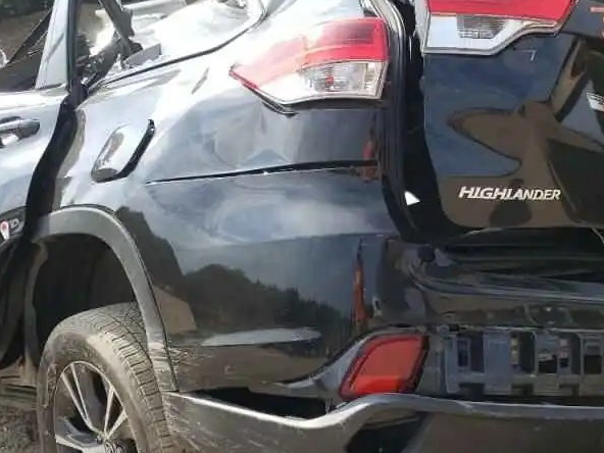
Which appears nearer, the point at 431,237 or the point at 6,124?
the point at 431,237

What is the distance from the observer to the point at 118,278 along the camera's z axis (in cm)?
306

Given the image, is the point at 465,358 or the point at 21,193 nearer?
the point at 465,358

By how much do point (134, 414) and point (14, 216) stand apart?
2.57 feet

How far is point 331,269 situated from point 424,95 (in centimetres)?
44

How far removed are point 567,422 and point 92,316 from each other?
1347 mm

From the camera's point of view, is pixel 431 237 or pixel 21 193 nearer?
pixel 431 237

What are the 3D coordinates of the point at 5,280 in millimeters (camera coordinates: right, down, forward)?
(-906, 165, 3217)

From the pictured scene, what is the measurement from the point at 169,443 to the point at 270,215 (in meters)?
0.67

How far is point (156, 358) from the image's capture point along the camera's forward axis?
2.53m

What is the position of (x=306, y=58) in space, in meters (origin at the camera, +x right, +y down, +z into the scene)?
(0.01, -0.37, 2.32)

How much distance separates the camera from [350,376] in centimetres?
218

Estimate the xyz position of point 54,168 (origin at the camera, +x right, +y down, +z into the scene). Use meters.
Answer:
(-0.71, -0.16, 3.00)

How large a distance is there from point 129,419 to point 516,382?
1.01 meters

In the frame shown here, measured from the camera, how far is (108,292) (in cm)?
311

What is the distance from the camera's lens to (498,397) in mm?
2210

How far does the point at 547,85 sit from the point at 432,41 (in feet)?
0.90

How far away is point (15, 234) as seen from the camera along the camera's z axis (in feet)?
10.0

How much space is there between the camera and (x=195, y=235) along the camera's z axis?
2410mm

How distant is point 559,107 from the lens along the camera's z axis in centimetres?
228

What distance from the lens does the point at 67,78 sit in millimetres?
3234
